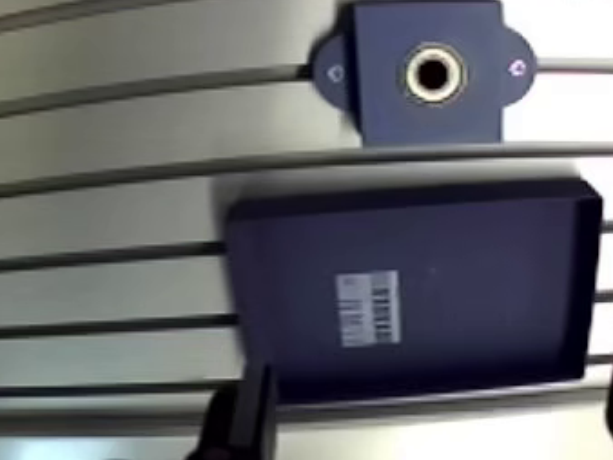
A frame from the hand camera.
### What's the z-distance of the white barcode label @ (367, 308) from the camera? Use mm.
~421 mm.

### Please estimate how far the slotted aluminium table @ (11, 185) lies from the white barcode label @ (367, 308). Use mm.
~231 mm.

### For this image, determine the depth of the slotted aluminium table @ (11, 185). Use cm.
~39.2 cm.

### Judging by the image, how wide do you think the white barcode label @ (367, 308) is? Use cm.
~3.6 cm.

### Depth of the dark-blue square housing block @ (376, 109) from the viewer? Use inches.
~13.4 in.

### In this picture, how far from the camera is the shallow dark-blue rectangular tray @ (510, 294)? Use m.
~0.417 m.

